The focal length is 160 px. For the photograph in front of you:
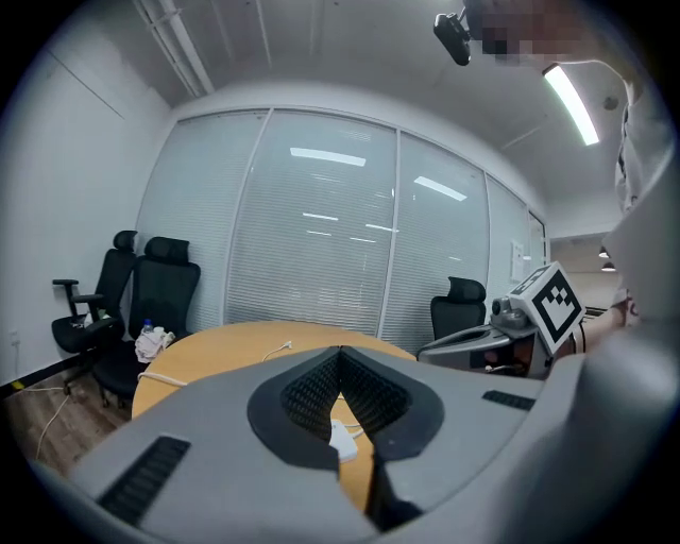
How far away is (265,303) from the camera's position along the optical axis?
0.95m

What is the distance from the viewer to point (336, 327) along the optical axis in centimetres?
98.5

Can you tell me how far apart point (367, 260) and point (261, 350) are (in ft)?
2.54

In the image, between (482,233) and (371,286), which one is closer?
(371,286)

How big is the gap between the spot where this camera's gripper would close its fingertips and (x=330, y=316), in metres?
0.93

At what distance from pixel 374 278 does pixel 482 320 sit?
85.6 centimetres

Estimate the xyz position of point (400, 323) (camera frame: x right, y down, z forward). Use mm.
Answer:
(429, 385, 1056)

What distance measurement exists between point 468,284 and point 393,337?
2.075ft

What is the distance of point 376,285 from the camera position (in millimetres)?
1039

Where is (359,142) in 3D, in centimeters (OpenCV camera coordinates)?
(15.5, -95.7, 102.5)

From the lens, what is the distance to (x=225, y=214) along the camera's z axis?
0.92m

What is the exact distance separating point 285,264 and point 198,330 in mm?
834

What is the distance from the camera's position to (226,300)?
0.92m

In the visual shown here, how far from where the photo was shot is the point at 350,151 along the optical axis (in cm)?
101.6

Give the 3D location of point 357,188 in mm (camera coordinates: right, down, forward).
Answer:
(125, -550, 1022)

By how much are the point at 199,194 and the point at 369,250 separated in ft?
4.23

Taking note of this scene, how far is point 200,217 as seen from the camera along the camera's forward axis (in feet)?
2.91

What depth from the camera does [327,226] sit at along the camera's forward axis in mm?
999

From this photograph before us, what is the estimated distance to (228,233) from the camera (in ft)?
2.99

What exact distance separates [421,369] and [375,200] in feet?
3.68

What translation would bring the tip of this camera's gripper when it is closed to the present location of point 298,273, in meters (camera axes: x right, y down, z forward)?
(-0.264, -0.025, 0.869)

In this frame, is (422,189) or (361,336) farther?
(422,189)

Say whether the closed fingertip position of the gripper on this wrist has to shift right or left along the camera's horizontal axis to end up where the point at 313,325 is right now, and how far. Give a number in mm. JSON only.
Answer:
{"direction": "left", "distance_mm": 164}

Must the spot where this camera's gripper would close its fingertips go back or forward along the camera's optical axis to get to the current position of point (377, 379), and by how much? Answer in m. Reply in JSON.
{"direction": "back", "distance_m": 0.041}

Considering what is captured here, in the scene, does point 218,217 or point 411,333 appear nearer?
point 218,217
